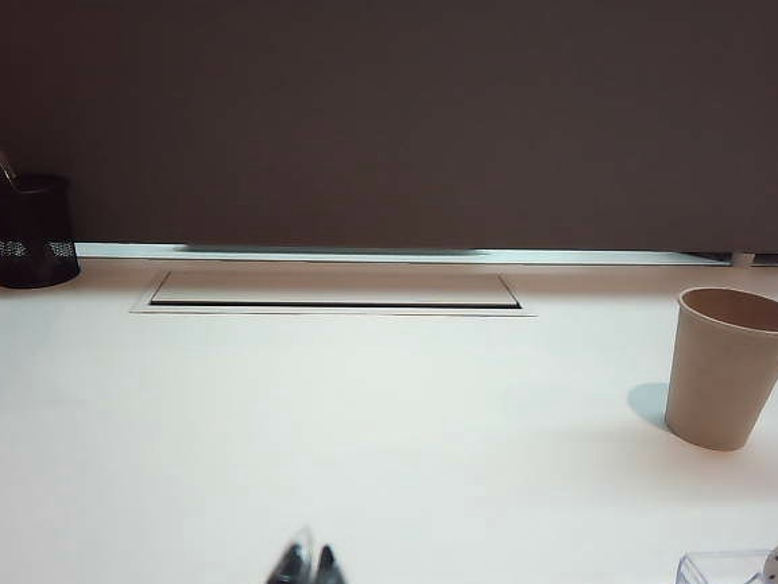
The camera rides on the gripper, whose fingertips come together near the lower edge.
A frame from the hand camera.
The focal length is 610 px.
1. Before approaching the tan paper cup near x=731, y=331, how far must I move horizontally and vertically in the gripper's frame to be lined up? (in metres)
right 0.224, then down 0.102
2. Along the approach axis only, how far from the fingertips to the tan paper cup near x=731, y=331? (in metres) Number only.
0.258
